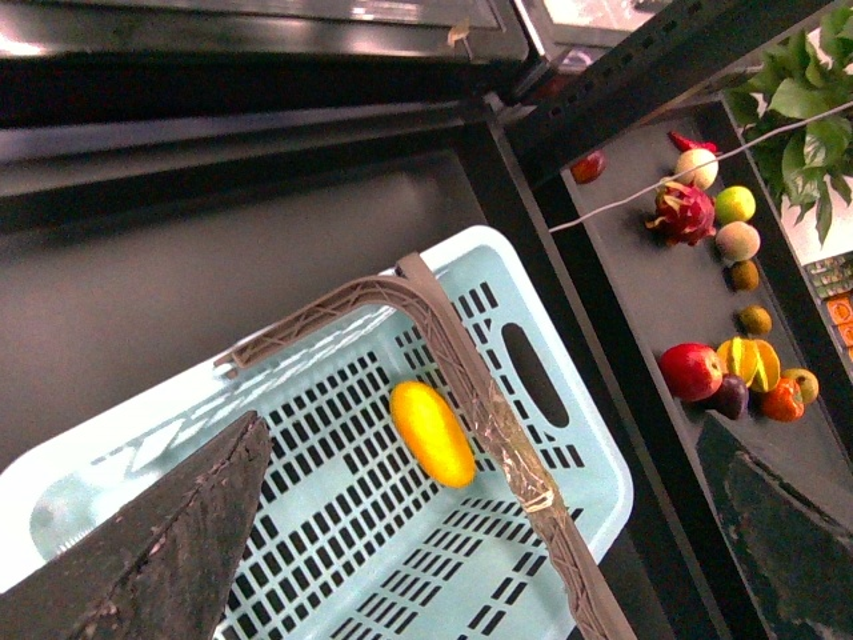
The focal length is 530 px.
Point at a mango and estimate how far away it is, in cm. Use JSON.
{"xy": [433, 434], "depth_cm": 53.7}
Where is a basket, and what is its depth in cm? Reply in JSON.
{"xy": [587, 467], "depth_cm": 49.6}
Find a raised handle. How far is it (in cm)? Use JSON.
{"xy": [467, 374], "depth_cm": 24.4}
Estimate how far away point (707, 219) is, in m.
0.968
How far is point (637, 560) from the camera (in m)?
0.746
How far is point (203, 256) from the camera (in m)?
0.514
